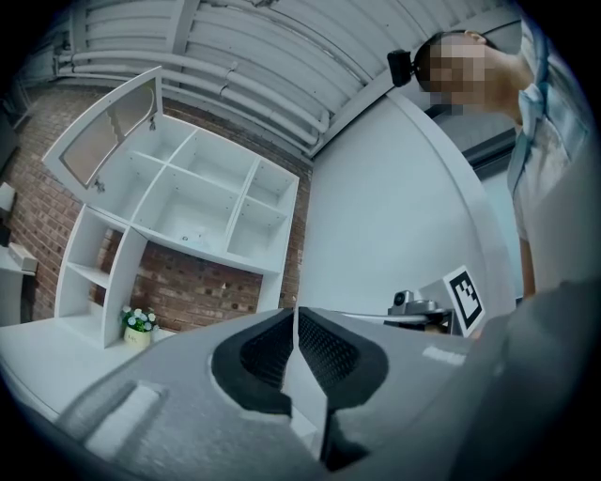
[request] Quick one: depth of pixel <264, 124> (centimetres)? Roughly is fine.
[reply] 112 centimetres
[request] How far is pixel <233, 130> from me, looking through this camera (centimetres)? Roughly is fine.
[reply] 109 centimetres
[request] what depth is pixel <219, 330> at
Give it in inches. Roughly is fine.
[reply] 3 inches
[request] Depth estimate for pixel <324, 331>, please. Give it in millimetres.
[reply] 75 millimetres
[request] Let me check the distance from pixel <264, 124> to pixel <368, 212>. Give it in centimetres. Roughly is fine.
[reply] 124 centimetres
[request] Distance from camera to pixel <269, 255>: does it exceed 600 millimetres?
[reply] yes
